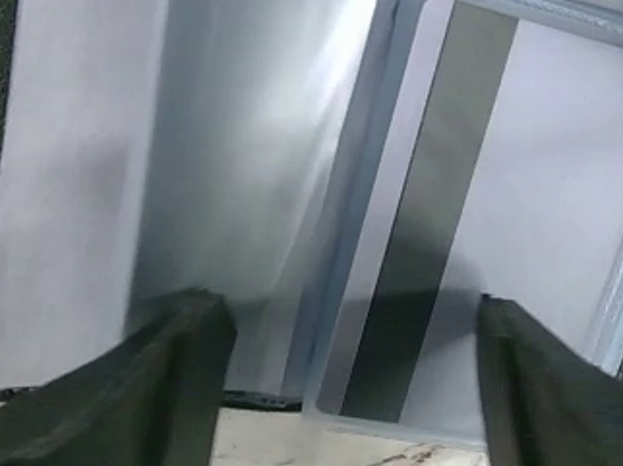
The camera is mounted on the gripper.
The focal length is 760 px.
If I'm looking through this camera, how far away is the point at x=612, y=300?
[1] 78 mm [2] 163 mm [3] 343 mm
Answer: 2
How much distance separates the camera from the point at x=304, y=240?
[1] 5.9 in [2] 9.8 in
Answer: 1
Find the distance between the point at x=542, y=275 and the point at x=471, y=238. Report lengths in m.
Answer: 0.019 m
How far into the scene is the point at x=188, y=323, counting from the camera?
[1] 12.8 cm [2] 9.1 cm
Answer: 1
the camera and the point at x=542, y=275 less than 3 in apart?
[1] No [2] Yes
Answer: 1
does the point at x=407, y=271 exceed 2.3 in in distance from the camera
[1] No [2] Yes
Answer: 2
